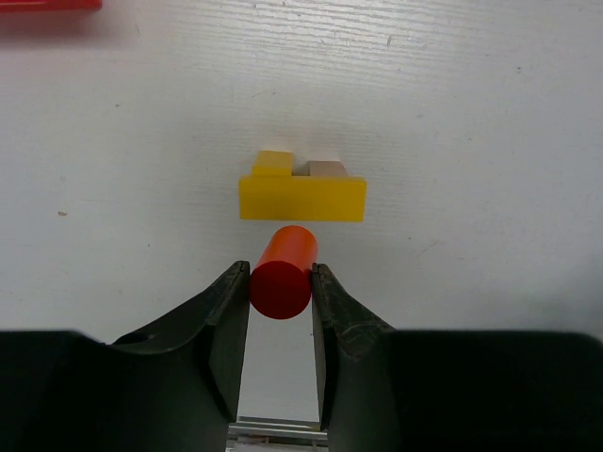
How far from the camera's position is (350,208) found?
0.222 m

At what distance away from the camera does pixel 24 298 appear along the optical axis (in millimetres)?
326

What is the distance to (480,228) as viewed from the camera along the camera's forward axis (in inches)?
11.50

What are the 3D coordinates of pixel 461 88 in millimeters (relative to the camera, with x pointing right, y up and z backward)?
(115, 97, -253)

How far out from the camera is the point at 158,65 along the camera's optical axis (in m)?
0.251

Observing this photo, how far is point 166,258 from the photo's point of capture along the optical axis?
307mm

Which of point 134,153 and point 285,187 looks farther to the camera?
point 134,153

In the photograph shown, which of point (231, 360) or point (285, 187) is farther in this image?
point (285, 187)

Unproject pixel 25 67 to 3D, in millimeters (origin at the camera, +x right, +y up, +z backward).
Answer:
(-185, 112, -252)

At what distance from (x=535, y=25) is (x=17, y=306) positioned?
462 mm

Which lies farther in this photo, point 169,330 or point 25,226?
point 25,226

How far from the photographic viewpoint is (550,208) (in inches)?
11.21

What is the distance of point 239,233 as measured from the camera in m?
0.297

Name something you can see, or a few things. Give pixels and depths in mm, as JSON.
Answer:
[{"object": "small yellow wood block tower", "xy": [301, 196], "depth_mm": 220}]

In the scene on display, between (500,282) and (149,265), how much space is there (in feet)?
0.973

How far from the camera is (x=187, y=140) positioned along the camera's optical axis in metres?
0.270

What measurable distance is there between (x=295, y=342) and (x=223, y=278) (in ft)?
0.766

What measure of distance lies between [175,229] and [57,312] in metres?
0.143
